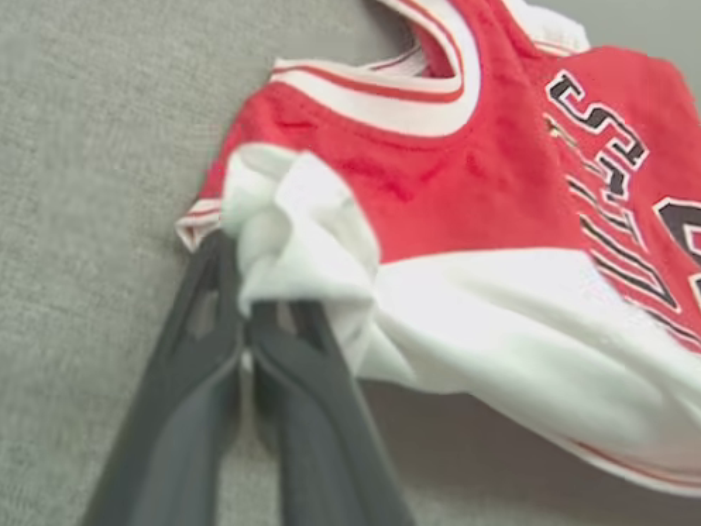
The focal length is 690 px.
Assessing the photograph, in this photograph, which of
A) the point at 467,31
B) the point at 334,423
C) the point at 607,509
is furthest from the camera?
the point at 467,31

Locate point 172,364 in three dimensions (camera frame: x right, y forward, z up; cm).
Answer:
(-2.0, 7.7, -1.1)

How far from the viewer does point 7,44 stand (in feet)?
0.616

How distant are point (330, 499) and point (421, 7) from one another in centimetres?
27.0

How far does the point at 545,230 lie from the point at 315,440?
0.660 feet

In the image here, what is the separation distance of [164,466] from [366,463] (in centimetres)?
2.0

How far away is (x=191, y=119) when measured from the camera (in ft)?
0.695

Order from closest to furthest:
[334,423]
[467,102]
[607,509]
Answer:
[334,423]
[607,509]
[467,102]

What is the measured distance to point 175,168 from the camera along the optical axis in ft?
0.649

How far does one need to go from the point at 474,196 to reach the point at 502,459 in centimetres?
8.9

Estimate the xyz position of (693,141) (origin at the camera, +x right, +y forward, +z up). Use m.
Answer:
(0.180, 0.398, 0.066)

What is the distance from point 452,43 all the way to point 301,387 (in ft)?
0.788

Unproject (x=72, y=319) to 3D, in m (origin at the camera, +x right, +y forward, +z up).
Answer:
(-0.066, 0.157, -0.014)

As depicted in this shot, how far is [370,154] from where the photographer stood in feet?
0.756

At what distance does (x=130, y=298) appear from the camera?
6.62 inches

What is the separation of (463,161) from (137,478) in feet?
0.699

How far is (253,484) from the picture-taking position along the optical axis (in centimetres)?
16.2

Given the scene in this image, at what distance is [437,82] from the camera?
0.872ft

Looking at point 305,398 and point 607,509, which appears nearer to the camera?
point 305,398

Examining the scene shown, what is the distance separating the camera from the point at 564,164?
12.21 inches

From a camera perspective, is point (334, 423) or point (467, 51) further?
point (467, 51)

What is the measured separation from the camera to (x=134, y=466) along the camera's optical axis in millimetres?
64

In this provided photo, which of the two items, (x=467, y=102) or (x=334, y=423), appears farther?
(x=467, y=102)
